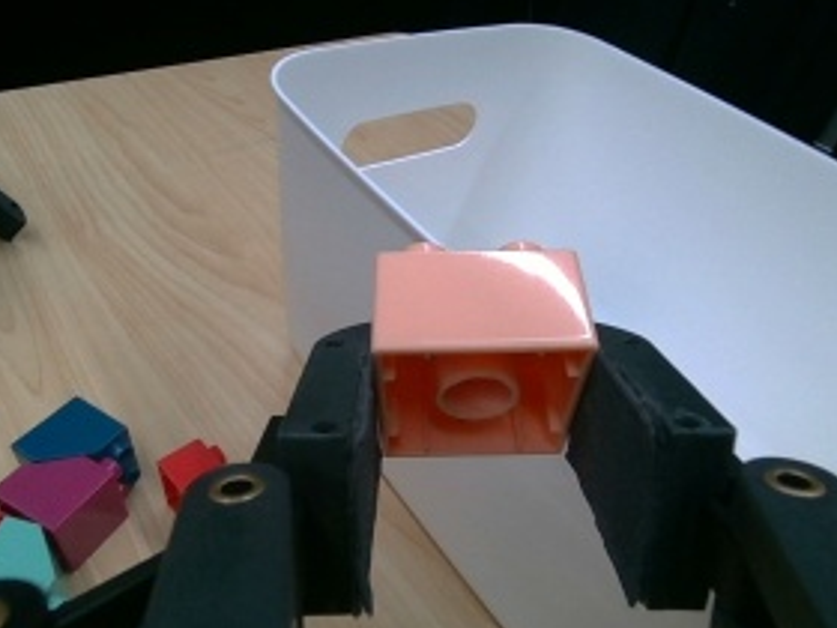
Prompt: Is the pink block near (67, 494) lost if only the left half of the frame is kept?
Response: no

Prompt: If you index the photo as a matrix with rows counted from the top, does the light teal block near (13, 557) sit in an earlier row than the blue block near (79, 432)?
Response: no

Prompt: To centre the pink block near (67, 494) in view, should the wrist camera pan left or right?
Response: left

